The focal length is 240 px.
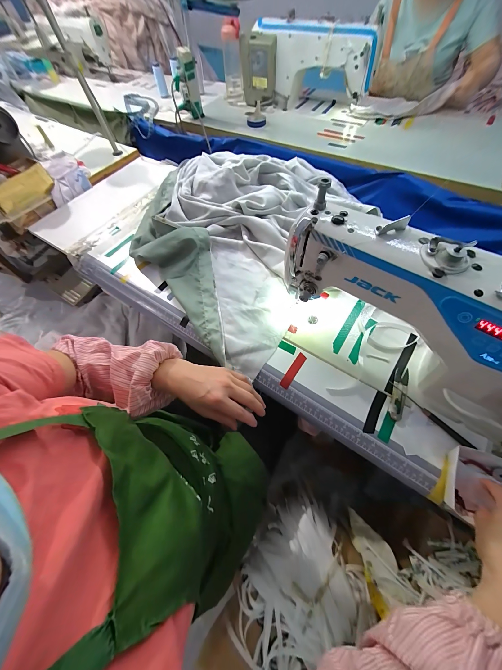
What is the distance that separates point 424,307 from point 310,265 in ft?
0.530

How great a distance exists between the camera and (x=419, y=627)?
224 millimetres

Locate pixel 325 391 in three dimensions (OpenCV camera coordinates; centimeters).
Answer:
(13.6, 10.3, 42.8)

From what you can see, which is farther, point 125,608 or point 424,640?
point 424,640

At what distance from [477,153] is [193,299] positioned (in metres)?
1.222

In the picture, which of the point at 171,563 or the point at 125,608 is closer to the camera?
the point at 125,608

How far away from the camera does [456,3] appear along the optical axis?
885 millimetres

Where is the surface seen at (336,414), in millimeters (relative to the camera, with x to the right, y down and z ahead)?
(148, 139, 412)

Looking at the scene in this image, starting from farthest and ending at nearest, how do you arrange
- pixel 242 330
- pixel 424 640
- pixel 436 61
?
pixel 436 61, pixel 242 330, pixel 424 640

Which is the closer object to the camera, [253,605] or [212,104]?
[253,605]

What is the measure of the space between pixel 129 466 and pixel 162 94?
169.5 centimetres

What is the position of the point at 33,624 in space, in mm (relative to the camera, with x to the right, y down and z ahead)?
(-127, 169, 138)

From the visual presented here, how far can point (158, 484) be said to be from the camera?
0.262 metres

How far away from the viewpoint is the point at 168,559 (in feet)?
0.714

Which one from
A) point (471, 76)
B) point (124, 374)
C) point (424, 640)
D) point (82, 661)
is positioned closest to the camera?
point (82, 661)

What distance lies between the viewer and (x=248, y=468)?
0.524m

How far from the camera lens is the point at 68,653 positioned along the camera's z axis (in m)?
0.141

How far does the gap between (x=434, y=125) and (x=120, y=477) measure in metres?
1.398

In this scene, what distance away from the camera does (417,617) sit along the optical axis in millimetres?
230

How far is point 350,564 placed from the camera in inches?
21.12

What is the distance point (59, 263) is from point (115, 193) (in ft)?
4.178

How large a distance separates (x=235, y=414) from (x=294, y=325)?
0.807ft

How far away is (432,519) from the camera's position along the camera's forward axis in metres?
0.477
